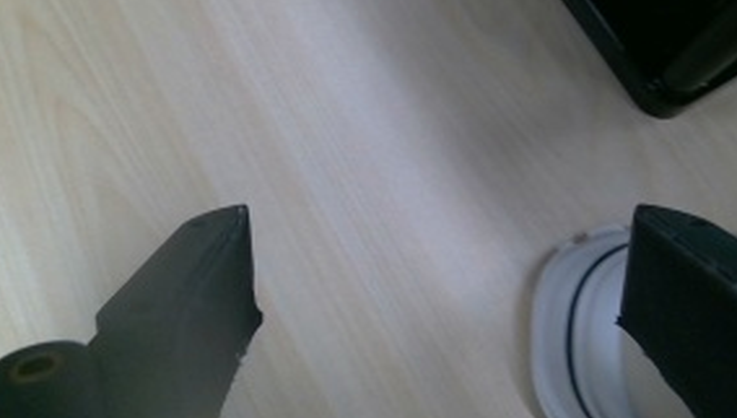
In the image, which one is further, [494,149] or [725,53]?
[494,149]

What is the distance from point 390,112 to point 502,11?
0.06 m

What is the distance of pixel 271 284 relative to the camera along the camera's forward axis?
0.687 ft

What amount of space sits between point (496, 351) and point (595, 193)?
0.07m

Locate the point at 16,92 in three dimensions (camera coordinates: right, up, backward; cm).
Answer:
(-14.1, 4.7, -23.0)

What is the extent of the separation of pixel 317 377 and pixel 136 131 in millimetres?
119

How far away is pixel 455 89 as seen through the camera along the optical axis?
0.721 ft

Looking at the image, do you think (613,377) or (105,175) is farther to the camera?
(105,175)

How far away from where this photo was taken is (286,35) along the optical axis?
229 mm

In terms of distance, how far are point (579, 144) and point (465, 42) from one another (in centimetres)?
6.0

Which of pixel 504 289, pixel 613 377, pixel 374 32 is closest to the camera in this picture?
pixel 613 377

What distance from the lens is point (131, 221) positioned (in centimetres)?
21.7

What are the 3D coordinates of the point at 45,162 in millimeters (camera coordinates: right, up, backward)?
(-126, 18, -224)

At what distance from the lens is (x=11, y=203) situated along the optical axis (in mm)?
221

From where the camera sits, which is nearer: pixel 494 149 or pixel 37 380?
pixel 37 380

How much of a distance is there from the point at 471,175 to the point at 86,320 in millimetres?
152

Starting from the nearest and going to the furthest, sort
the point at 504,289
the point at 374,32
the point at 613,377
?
the point at 613,377, the point at 504,289, the point at 374,32

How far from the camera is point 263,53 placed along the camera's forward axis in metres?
0.23

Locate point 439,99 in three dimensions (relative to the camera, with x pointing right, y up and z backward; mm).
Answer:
(28, 43, -219)

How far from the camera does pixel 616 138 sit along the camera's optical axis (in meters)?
0.21

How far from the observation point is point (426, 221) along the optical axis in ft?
0.69

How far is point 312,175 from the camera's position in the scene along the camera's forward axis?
21.6 cm

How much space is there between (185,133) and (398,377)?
4.86 inches
